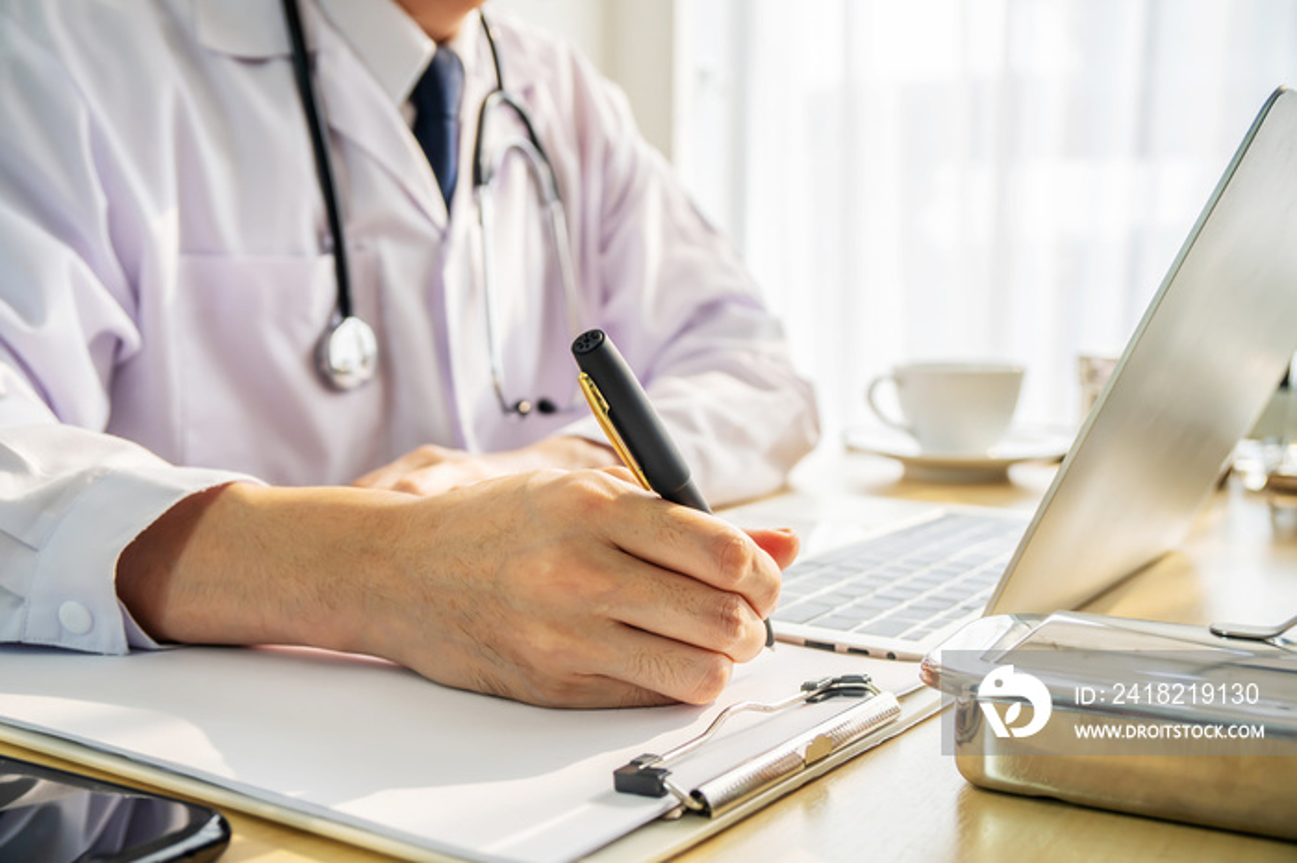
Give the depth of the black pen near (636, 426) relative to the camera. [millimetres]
683 millimetres, roughly.
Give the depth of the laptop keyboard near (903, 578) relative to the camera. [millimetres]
858 millimetres, roughly.
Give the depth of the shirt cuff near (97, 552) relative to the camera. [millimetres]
760 millimetres, roughly.
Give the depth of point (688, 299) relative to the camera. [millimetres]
1300 millimetres, roughly.
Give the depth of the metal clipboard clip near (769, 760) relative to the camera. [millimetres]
615 millimetres, roughly.
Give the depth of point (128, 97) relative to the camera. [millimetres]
1008 millimetres, roughly.
